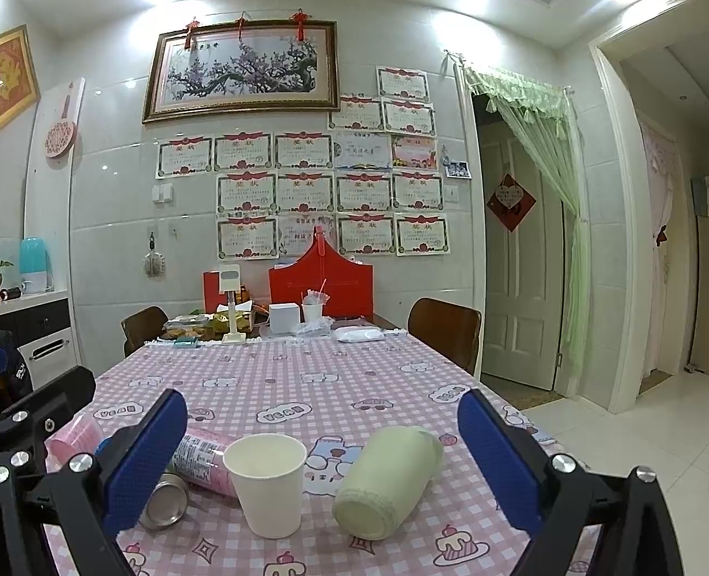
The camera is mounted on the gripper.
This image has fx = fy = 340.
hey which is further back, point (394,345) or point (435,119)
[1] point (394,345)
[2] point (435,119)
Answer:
2
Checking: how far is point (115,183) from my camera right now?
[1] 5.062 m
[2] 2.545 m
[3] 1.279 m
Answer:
3
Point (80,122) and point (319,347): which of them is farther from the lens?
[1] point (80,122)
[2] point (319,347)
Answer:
1
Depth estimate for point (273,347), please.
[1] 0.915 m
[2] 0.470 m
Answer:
1
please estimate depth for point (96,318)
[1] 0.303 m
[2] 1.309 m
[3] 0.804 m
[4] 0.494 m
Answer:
2
